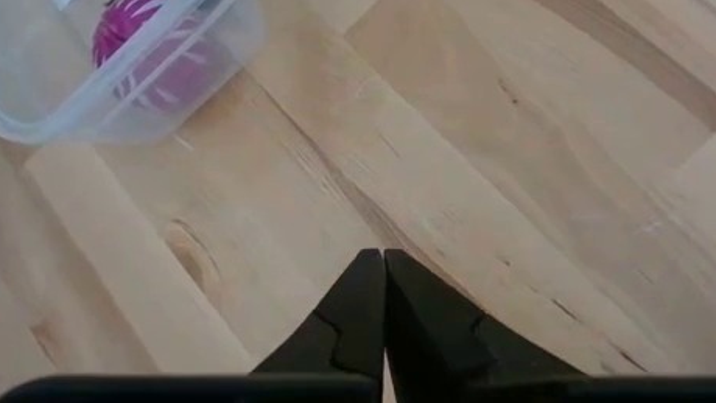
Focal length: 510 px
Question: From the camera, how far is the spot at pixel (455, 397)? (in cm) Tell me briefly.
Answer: About 6.4 cm.

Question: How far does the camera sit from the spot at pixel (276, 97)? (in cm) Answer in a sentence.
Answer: It's 25.9 cm away.

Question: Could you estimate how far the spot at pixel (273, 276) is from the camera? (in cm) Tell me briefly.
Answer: Estimated at 25.0 cm.

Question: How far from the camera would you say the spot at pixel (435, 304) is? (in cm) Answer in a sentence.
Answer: The spot at pixel (435, 304) sits about 8.0 cm away.

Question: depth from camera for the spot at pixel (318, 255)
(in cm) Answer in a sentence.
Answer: The camera is 24.6 cm from the spot at pixel (318, 255).

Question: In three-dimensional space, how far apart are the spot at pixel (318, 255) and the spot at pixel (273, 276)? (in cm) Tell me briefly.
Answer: Close to 2.5 cm.

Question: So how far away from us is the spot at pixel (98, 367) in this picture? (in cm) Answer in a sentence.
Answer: The camera is 26.4 cm from the spot at pixel (98, 367).

